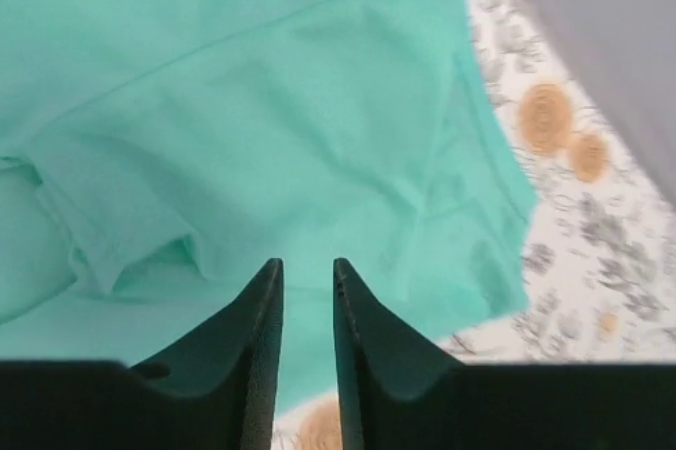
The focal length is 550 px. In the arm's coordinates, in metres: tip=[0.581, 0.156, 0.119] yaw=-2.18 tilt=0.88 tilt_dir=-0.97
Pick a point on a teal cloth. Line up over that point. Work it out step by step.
Teal cloth: pixel (155, 77)
Where the gripper would land: (224, 232)
Gap right in the picture: about -0.028 m
Gap up in the picture: about 0.065 m
Picture right, in the arm's axes = (cos(yaw), sin(yaw)) = (cos(-2.18), sin(-2.18)) = (-0.572, -0.820)
Picture up, in the arm's axes = (-sin(yaw), cos(yaw)) = (0.820, -0.572)
Move = gap right * picture right + gap up * picture up = -0.028 * (-0.572, -0.820) + 0.065 * (0.820, -0.572) = (0.069, -0.014) m
Goal = tip + move = (0.581, 0.156) + (0.069, -0.014) = (0.650, 0.142) m
Length of the move = sqrt(0.069^2 + (-0.014)^2) = 0.070 m
Lined up before moving (within 0.02 m)? 0.070 >= 0.02, so no
